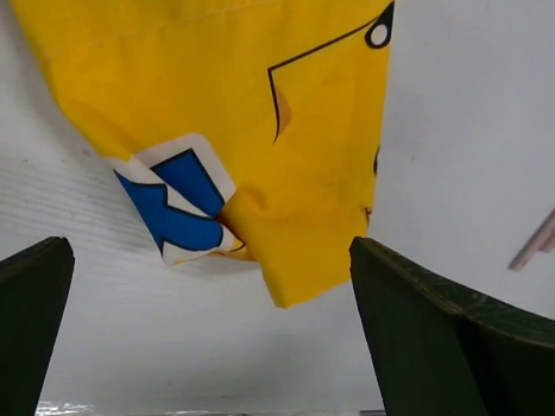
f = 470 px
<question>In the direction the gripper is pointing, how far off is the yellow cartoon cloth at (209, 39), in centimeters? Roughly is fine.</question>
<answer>10 centimetres</answer>
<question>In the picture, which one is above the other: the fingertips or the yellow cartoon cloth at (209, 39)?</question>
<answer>the yellow cartoon cloth at (209, 39)</answer>
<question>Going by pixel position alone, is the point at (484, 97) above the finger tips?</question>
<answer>yes</answer>
